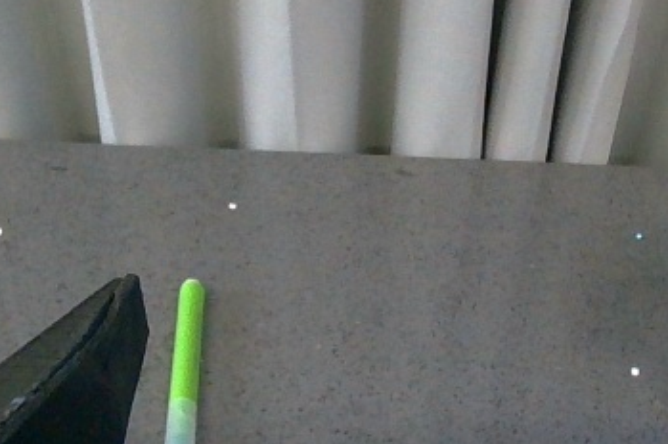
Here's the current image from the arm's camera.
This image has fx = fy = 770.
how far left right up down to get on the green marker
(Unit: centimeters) Left: 12.0 centimetres, then down: 25.6 centimetres.
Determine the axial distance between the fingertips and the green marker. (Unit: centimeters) ~25.6 centimetres.
